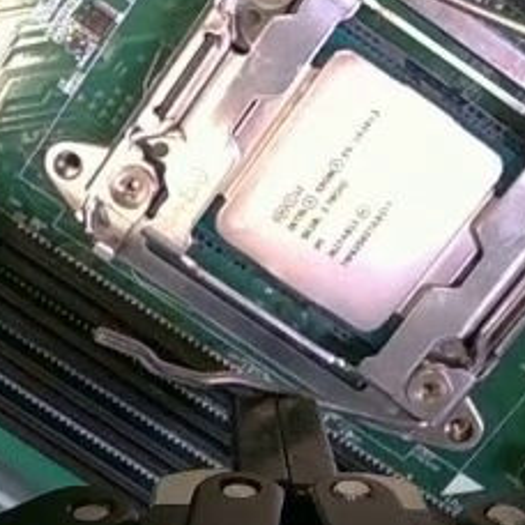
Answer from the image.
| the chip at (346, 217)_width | 3.7 cm |
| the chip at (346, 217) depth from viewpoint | 16.6 cm |
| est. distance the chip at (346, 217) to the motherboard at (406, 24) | 3.6 cm |
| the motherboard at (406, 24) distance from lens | 16.0 cm |
